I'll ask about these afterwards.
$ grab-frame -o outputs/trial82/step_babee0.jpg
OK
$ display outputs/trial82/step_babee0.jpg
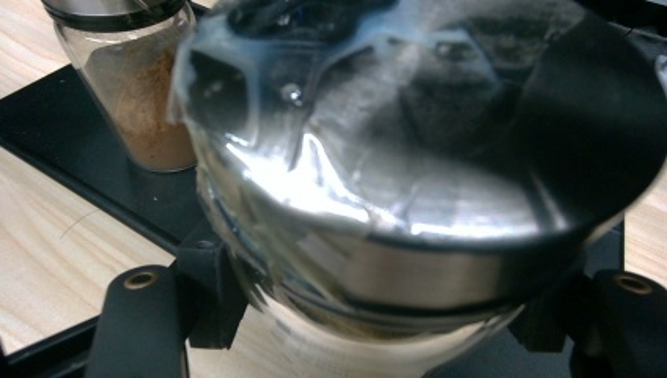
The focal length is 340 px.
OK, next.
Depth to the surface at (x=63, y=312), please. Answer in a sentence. In camera coordinates, the surface at (x=63, y=312) has a depth of 6.3 in.
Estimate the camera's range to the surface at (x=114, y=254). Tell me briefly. The depth of the surface at (x=114, y=254) is 7.0 in.
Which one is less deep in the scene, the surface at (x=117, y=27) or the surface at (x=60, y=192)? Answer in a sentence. Measured from the camera, the closer of the surface at (x=117, y=27) and the surface at (x=60, y=192) is the surface at (x=117, y=27).
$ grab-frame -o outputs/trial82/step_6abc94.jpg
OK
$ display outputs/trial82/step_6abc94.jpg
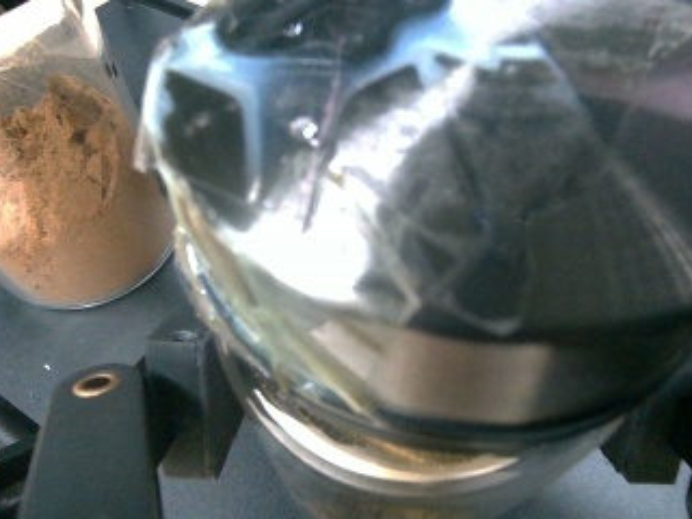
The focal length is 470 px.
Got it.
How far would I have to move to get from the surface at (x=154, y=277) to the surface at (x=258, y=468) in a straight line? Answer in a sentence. In the real scene, the surface at (x=154, y=277) and the surface at (x=258, y=468) are separated by 3.6 in, point to point.
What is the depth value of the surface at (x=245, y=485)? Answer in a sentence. The camera sees the surface at (x=245, y=485) at a depth of 5.4 in.
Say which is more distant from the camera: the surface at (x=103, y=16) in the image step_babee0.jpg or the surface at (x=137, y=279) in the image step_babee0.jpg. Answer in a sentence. Ranking the surface at (x=103, y=16) in the image step_babee0.jpg and the surface at (x=137, y=279) in the image step_babee0.jpg by depth, the farther comes out as the surface at (x=103, y=16) in the image step_babee0.jpg.
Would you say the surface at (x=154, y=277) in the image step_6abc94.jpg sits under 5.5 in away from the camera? nope
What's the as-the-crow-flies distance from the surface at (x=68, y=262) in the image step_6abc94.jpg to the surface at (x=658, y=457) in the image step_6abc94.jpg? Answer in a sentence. A string stretched from the surface at (x=68, y=262) in the image step_6abc94.jpg to the surface at (x=658, y=457) in the image step_6abc94.jpg would measure 6.9 in.
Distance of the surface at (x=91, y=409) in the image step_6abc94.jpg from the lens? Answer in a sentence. The depth of the surface at (x=91, y=409) in the image step_6abc94.jpg is 2.4 in.
